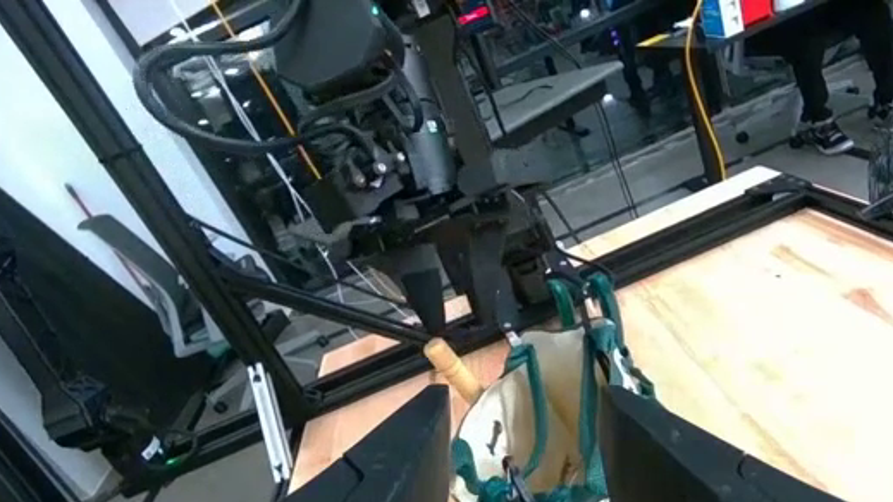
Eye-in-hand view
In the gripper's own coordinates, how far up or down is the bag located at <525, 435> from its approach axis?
In the gripper's own frame, the vertical correction needed to align with the bag located at <525, 435> is 6.0 inches down.

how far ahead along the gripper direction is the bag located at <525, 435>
The approach depth from the fingertips to the bag located at <525, 435> is about 8.7 inches.

